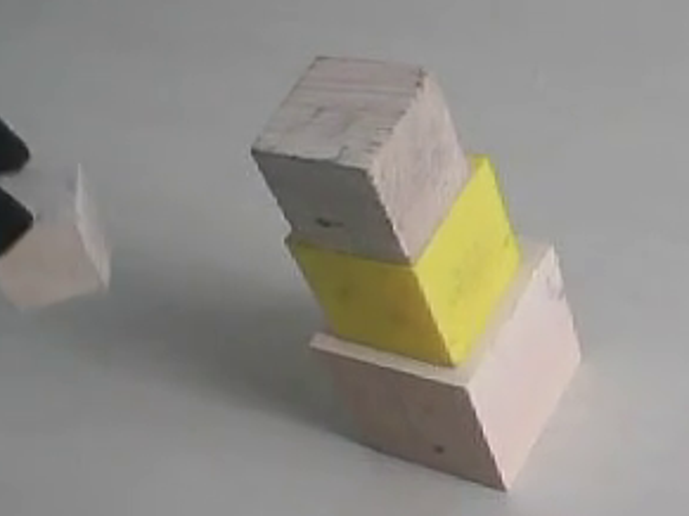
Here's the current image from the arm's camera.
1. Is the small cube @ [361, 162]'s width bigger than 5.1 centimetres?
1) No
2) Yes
2
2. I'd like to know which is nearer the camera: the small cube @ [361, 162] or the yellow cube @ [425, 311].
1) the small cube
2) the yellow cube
1
